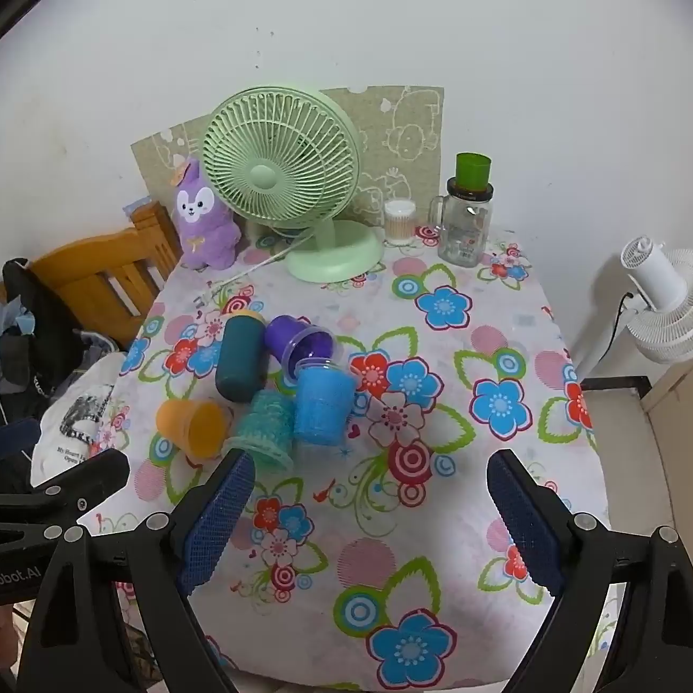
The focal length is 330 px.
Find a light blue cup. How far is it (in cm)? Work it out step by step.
Location: (326, 386)
Endpoints: (295, 400), (352, 403)
Apparent span = sqrt((352 - 295)**2 + (403 - 400)**2) = 57 px
Actual span ~ 6.1 cm
Depth = focal length * actual span / apparent span = 330 * 6.1 / 57 = 35.3 cm
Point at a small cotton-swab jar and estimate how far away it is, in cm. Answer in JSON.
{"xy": [400, 212], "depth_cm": 52.0}
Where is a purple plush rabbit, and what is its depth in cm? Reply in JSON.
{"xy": [208, 230], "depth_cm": 51.2}
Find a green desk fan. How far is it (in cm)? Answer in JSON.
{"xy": [279, 150], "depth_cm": 30.0}
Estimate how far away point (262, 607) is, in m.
0.258
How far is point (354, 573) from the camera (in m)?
0.281
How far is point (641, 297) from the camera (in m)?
0.522
